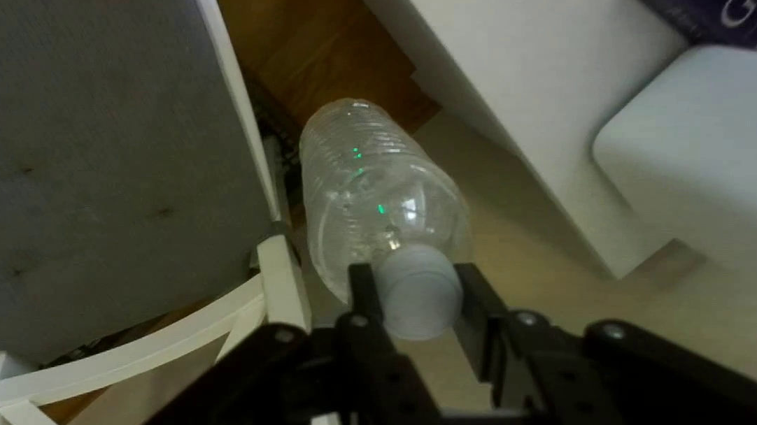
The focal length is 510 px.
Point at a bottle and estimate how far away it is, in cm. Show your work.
Position in the image: (386, 209)
Edges: (307, 225), (468, 212)
Size in pixels = sqrt((468 - 307)^2 + (225 - 212)^2) = 162 px
Real size: about 6.1 cm
Distance from the camera = focal length * real size / size in pixels = 510 * 6.1 / 162 = 19.2 cm
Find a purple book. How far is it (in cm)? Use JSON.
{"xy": [716, 11], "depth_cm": 32.2}
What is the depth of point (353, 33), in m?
0.911
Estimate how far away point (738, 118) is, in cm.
29.1
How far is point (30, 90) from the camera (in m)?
0.441
